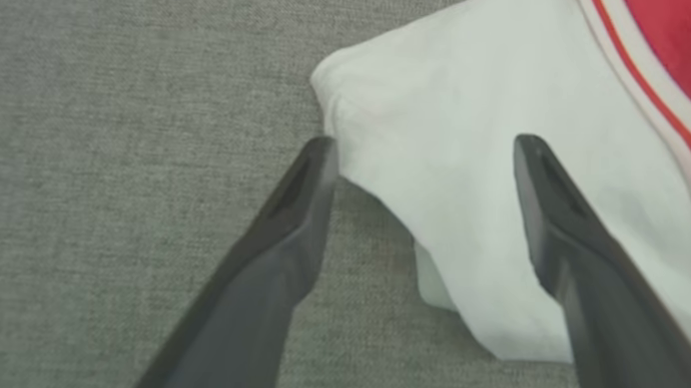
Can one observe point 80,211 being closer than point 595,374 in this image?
No

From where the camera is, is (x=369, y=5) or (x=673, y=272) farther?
(x=369, y=5)

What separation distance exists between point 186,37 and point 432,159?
0.084 metres

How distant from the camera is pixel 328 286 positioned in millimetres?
130

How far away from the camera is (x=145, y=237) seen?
0.133m

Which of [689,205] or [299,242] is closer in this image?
[299,242]

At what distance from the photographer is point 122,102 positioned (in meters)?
0.142

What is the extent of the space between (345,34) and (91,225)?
8.8 cm

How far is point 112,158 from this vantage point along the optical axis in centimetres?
13.8

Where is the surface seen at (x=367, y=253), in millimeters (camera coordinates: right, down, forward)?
(6, 15, 132)

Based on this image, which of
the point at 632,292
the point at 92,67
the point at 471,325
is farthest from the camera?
the point at 92,67

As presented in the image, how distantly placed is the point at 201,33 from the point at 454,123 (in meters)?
0.082

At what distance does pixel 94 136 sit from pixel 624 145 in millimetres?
148

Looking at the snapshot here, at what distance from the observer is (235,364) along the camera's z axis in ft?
0.229

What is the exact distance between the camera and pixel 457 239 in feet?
0.400

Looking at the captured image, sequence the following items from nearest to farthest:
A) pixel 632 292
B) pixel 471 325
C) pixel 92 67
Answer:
1. pixel 632 292
2. pixel 471 325
3. pixel 92 67

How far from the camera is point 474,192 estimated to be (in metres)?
0.126

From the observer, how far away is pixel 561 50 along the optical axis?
145 mm

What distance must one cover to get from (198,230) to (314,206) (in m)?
0.055

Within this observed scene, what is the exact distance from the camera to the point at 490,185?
5.03 inches

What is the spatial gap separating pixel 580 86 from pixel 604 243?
0.085 m

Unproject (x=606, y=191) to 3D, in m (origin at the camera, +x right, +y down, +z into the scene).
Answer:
(0.071, 0.000, 0.127)

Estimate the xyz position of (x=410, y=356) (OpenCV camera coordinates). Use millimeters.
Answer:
(17, 40, 126)
